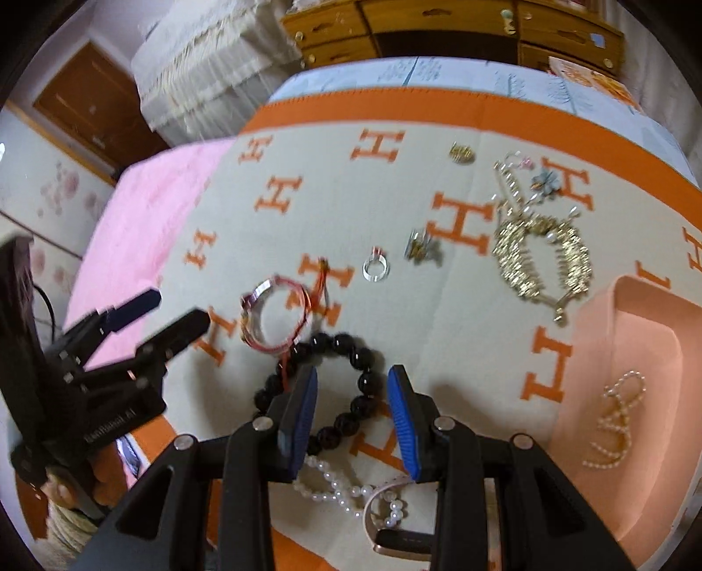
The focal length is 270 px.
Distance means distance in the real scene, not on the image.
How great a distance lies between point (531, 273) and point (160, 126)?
2366mm

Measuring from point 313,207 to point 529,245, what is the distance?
6.84 inches

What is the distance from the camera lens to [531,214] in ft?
0.50

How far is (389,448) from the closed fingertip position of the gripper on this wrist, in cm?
5.8

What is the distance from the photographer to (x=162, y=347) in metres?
0.12

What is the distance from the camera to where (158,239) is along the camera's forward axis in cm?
58.3

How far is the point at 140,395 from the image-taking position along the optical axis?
8.7cm

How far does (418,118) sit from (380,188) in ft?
0.33

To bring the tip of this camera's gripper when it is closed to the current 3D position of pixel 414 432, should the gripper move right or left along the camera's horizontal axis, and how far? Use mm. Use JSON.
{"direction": "right", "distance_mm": 18}

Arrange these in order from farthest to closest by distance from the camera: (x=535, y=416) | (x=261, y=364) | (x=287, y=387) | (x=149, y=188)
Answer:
(x=149, y=188) → (x=261, y=364) → (x=287, y=387) → (x=535, y=416)

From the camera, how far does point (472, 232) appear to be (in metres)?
0.17

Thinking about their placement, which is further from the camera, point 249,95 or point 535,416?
point 249,95

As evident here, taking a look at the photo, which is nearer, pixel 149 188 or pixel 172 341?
pixel 172 341

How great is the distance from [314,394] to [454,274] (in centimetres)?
11.3

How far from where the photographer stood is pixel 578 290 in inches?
4.98

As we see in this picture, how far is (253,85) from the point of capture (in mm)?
865

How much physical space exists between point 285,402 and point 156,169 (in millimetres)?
1200

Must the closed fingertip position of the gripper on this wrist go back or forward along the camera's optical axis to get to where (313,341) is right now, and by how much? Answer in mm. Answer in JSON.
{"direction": "forward", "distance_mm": 44}

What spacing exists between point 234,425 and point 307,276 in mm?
134

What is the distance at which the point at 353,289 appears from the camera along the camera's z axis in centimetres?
18.4

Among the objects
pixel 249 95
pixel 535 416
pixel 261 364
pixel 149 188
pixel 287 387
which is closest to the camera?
pixel 535 416

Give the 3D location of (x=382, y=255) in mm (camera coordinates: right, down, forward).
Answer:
(21, -32, 183)

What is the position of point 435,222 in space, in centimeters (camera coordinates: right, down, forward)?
(5.9, -5.7, 17.7)

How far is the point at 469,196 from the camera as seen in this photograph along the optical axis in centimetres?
17.3

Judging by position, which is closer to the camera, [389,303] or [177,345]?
[177,345]

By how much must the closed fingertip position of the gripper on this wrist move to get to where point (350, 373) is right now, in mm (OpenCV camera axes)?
(-2, 8, 38)

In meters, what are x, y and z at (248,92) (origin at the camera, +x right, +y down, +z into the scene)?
(-0.491, -0.999, 0.911)
